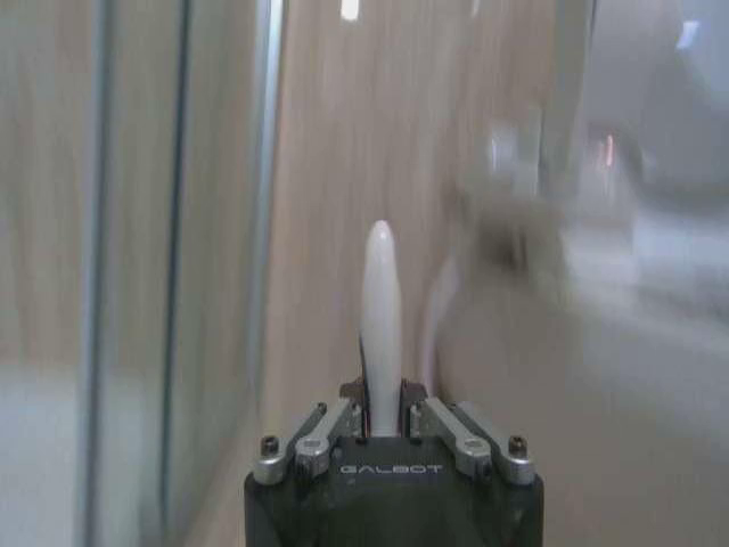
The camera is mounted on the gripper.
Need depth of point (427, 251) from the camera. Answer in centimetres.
Roughly 72 centimetres
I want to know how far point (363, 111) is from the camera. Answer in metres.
Roughly 0.73 metres
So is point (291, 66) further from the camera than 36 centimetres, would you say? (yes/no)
Yes
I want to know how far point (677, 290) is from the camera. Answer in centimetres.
Roughly 42 centimetres
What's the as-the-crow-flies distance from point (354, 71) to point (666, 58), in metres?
Roughly 0.49 metres
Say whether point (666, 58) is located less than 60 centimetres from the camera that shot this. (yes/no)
Yes
